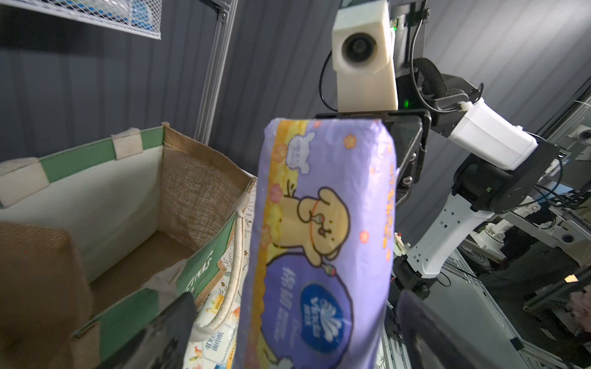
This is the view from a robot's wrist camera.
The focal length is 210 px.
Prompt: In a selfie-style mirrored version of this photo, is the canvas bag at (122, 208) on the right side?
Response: yes

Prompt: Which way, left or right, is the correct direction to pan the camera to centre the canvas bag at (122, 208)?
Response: left

